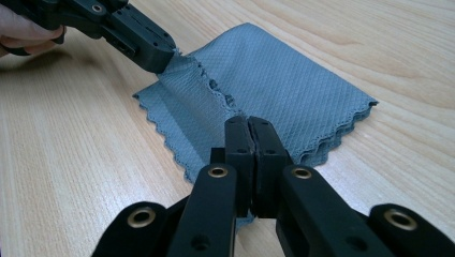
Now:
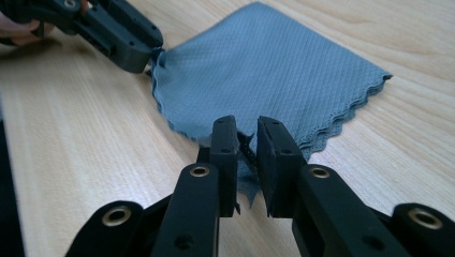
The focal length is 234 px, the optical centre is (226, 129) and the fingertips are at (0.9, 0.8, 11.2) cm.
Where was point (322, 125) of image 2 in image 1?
[308, 147]
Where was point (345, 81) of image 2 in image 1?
[331, 106]
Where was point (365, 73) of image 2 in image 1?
[352, 98]
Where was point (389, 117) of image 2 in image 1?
[375, 144]
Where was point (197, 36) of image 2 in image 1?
[189, 55]
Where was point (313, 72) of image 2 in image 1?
[301, 95]
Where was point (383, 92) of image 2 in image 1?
[370, 118]
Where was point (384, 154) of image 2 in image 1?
[370, 184]
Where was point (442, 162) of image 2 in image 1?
[428, 193]
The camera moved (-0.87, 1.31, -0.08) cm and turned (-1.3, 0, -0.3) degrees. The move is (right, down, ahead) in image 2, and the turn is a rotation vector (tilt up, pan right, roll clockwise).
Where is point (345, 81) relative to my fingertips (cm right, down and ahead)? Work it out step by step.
Match in image 1: (331, 106)
Lens distortion: small
Corrected for the turn = (331, 106) rotated by (1.3, 0, 0.3) degrees = (331, 101)
Parallax in y = 101 − 81 = 20 px
Pixels from centre = 101 − 129 = -28 px
Depth = (focal length × move down − pixels from centre × move ahead) ÷ parallax = (234 × 1.31 − (-28) × (-0.08)) ÷ 20 = (306.54 − 2.24) ÷ 20 = 304.3 ÷ 20 = 15.2 cm
Right of the camera = (x − centre x) × depth ÷ focal length = (345 − 226) × 15.2 ÷ 234 = 7.7 cm
Down from the camera = (y − centre y) × depth ÷ focal length = (81 − 129) × 15.2 ÷ 234 = -3.1 cm
Offset = (right, down, depth) − fingertips = (7.7, -3.1, 15.2) − (0.9, 0.8, 11.2) = (6.8, -3.9, 4.0) cm
Would the fingertips close on that exact spot? no
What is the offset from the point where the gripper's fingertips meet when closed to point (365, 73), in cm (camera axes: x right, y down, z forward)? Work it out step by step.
Match in image 1: (352, 98)
Lens distortion: small
Corrected for the turn = (352, 98) rotated by (1.3, 0, 0.3) degrees = (353, 93)
Parallax in y = 93 − 73 = 20 px
Pixels from centre = 93 − 129 = -36 px
Depth = (focal length × move down − pixels from centre × move ahead) ÷ parallax = (234 × 1.31 − (-36) × (-0.08)) ÷ 20 = (306.54 − 2.88) ÷ 20 = 303.66 ÷ 20 = 15.2 cm
Right of the camera ≈ 9.2 cm
Down from the camera ≈ -3.7 cm
Offset = (right, down, depth) − fingertips = (9.2, -3.7, 15.2) − (0.9, 0.8, 11.2) = (8.3, -4.5, 4.0) cm
Would the fingertips close on that exact spot? no
